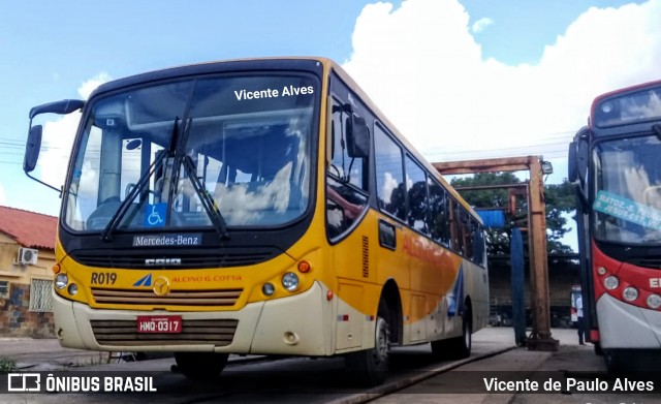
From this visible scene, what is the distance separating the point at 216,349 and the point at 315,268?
1.08 metres

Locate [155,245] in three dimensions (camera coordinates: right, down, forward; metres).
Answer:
(-1.54, 0.38, 5.86)

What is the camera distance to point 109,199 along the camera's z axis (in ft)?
20.8

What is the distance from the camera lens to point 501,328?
126 ft

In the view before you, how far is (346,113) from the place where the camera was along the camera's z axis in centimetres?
676

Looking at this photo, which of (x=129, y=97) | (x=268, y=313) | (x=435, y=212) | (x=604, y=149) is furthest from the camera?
(x=435, y=212)

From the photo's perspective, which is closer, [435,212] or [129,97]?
[129,97]

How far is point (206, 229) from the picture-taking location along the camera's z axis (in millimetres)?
5770

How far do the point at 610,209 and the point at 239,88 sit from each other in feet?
14.4

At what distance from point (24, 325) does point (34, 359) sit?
1160 centimetres

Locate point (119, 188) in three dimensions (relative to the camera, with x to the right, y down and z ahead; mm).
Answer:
(-2017, -128, 6363)

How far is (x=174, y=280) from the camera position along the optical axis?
5.75 meters

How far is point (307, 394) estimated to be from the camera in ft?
22.3

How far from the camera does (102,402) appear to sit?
20.6 ft

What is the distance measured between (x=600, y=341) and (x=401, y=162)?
3377 millimetres

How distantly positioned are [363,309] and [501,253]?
131ft

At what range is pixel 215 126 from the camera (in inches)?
246

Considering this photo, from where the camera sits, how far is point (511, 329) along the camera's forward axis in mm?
36062

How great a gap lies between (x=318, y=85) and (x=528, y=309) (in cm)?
3460

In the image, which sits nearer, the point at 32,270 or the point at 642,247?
the point at 642,247

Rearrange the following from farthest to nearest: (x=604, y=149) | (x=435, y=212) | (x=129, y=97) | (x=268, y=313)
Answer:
(x=435, y=212) → (x=604, y=149) → (x=129, y=97) → (x=268, y=313)

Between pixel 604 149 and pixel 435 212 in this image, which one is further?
pixel 435 212

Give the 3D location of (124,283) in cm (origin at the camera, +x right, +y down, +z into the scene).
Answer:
(-182, 72, 589)
